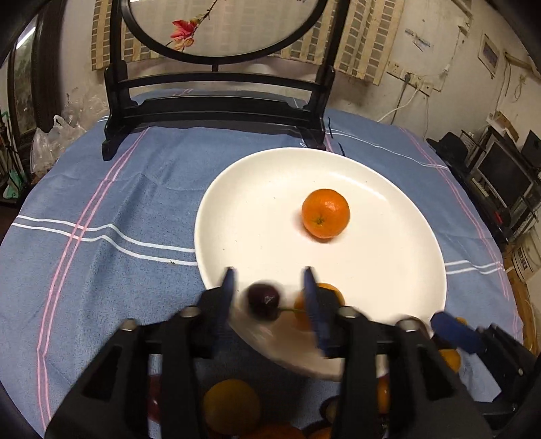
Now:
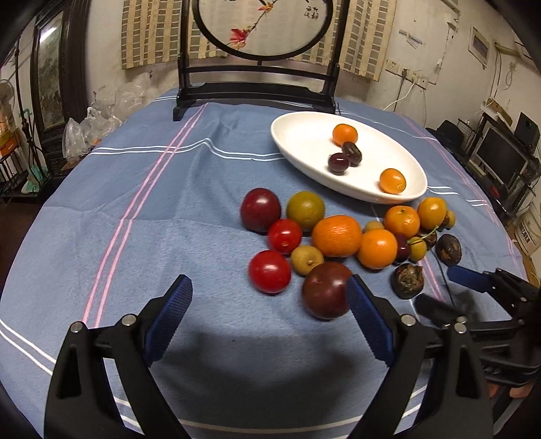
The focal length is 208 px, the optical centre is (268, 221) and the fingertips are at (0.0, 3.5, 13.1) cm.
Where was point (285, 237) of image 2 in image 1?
out of view
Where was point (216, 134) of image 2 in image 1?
[132, 203]
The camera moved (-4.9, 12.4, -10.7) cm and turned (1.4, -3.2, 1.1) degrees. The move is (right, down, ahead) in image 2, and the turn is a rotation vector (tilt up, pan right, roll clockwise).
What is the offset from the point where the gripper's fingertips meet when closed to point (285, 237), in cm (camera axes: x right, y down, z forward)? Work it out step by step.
In image 1: out of view, so can't triangulate
Depth ≈ 16.2 cm
Right of the camera = (x - centre x) · depth / focal length = (285 - 268) · 16.2 / 208 = 1.3 cm
Down from the camera = (y - centre y) · depth / focal length = (237 - 221) · 16.2 / 208 = 1.2 cm
From the fingertips = (right, down, depth) - fingertips = (1.3, 1.2, 16.2) - (0.0, 3.5, 13.1) = (1.3, -2.3, 3.1) cm
Would the fingertips close on that exact spot? no
